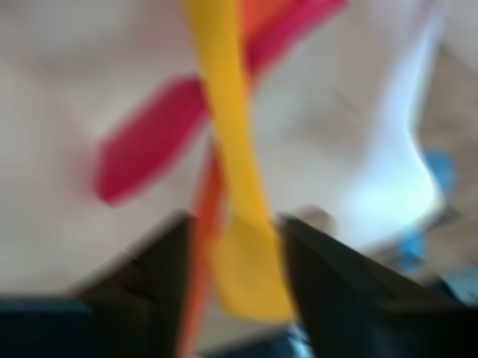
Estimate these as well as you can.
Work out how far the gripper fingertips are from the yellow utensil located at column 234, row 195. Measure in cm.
1.6 cm.
